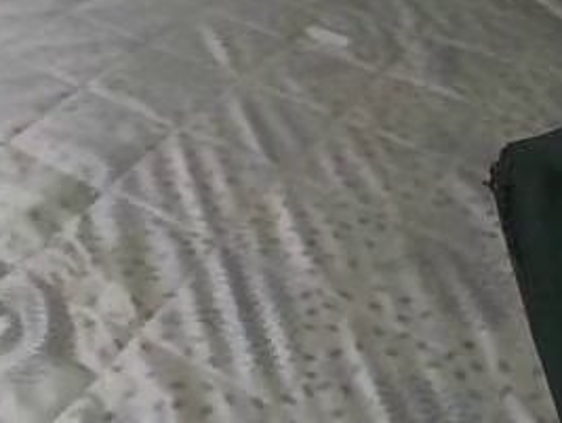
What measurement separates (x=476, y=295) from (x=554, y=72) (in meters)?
0.32

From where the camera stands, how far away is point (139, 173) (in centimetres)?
62.4

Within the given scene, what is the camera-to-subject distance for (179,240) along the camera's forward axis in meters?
0.58

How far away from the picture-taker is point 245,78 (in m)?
0.73

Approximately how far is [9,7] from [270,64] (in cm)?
24.9

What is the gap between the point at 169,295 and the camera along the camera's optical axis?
0.54 meters

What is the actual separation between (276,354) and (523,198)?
16.93 inches

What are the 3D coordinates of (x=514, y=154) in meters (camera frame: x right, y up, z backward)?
(0.027, 0.007, -0.106)

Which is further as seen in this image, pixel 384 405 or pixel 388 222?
pixel 388 222

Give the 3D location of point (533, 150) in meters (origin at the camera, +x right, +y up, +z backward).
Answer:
(0.028, 0.007, -0.101)

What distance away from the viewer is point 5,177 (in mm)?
598

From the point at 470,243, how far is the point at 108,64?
12.75 inches

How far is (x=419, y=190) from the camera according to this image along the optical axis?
661 mm

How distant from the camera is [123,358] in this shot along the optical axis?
0.50 metres

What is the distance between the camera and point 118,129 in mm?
658

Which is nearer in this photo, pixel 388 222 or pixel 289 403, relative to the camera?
pixel 289 403

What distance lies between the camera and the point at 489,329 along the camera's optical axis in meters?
0.57

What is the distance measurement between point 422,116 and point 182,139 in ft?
0.67

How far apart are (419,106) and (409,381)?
0.29 meters

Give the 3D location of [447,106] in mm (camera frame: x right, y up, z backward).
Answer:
(137, 90, -750)
